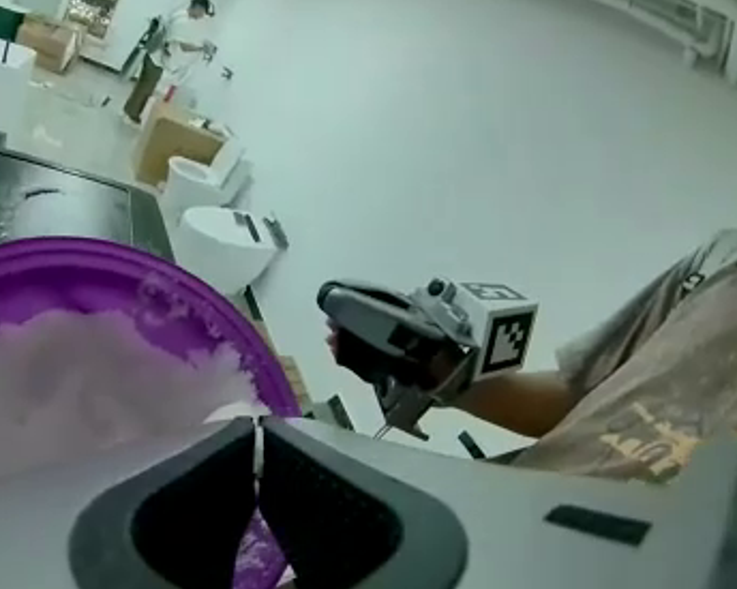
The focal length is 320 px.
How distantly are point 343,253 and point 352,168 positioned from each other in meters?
0.525

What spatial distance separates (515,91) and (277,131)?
1.731 m

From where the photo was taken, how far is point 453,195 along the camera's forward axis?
1532mm

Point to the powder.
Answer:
[69, 390]

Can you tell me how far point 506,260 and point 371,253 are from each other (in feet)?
2.147

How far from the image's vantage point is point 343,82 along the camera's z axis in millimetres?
1974

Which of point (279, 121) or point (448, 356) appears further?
point (279, 121)

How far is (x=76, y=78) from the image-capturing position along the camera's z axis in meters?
2.419

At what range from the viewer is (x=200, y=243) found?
1.691 meters

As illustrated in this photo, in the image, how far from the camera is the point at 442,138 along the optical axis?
1.579 m

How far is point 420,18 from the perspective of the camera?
1664 millimetres

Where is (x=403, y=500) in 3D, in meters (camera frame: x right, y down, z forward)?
(0.010, 0.045, 0.070)

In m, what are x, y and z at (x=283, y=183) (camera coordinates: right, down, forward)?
(-0.575, -0.803, 2.179)

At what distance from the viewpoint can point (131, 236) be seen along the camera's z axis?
0.336 metres

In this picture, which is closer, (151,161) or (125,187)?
(125,187)

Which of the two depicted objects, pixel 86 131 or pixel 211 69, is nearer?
pixel 86 131

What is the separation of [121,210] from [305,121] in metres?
2.137

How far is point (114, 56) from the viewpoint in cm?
287.3
